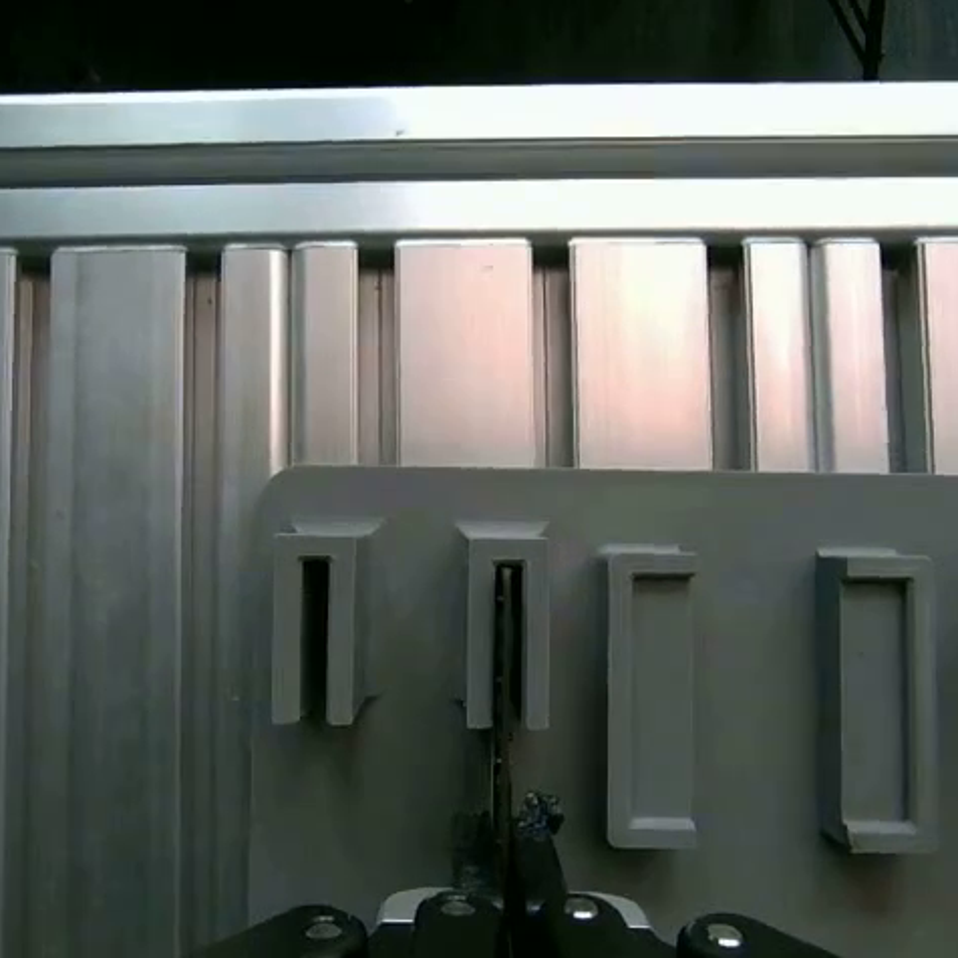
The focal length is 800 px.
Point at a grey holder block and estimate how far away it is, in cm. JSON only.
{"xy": [878, 731], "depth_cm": 16.1}
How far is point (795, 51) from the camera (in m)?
1.020
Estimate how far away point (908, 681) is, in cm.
16.0
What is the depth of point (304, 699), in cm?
15.7
